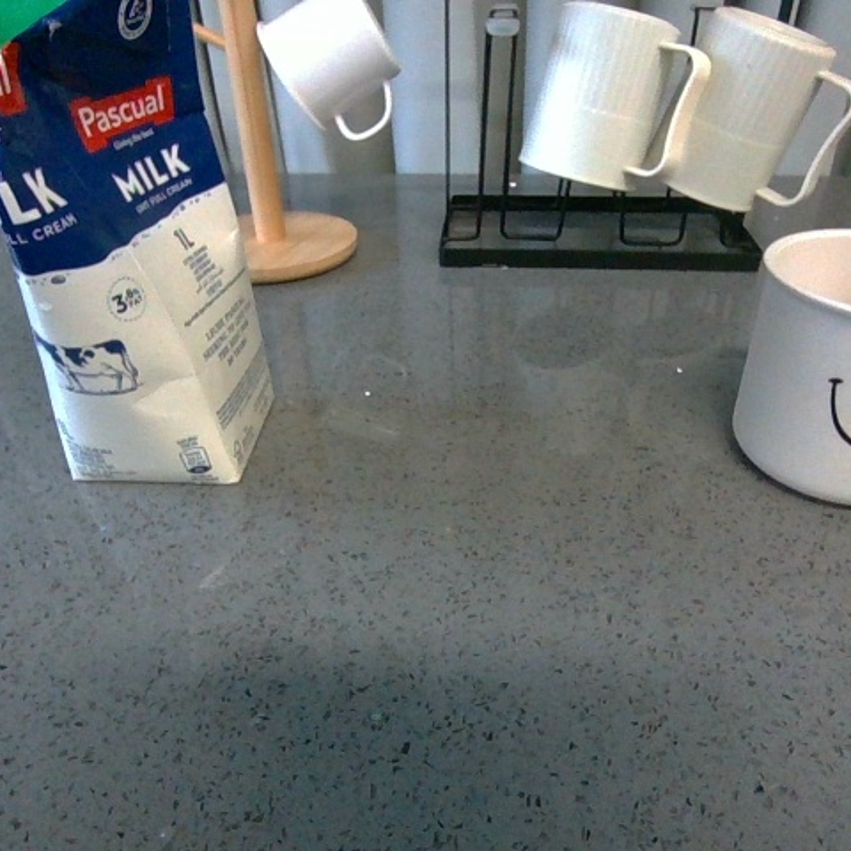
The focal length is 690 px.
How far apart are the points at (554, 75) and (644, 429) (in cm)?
23.5
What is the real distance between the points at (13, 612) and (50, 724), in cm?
5.4
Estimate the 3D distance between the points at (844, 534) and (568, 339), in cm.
19.0
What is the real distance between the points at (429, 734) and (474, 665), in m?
0.028
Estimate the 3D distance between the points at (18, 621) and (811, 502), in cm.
30.5
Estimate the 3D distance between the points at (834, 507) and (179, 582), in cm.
25.9
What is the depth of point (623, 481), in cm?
30.1
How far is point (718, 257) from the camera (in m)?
0.515
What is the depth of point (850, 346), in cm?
25.1
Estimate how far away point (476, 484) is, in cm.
29.8
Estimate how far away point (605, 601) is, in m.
0.245
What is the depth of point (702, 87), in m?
0.407
